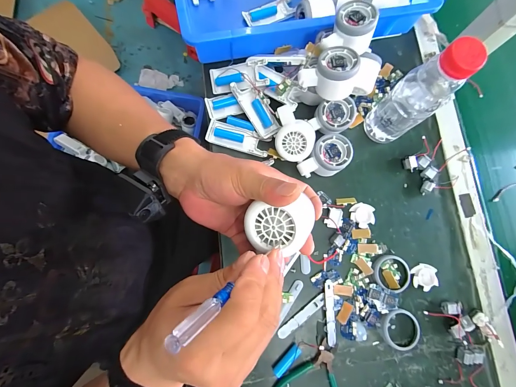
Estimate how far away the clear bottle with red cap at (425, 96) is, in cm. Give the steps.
Opposite edges: (367, 137), (483, 42)
Physical size ≈ 21.2 cm
Size in pixels = √((483 - 367)² + (137 - 42)²) = 150 px
Focal length ≈ 270 px
Distance = focal length · physical size / size in pixels = 270 · 21.2 / 150 = 38.2 cm
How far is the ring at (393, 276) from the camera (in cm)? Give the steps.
Opposite edges: (392, 254), (392, 292)
Physical size ≈ 6.0 cm
Size in pixels = 292 - 254 = 38 px
Distance = focal length · physical size / size in pixels = 270 · 6.0 / 38 = 42.6 cm
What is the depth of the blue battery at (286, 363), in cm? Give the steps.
Opposite edges: (298, 346), (274, 375)
Physical size ≈ 5.6 cm
Size in pixels = √((298 - 274)² + (375 - 346)²) = 38 px
Distance = focal length · physical size / size in pixels = 270 · 5.6 / 38 = 39.8 cm
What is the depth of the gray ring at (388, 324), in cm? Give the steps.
Opposite edges: (401, 308), (401, 351)
Physical size ≈ 6.6 cm
Size in pixels = 351 - 308 = 43 px
Distance = focal length · physical size / size in pixels = 270 · 6.6 / 43 = 41.4 cm
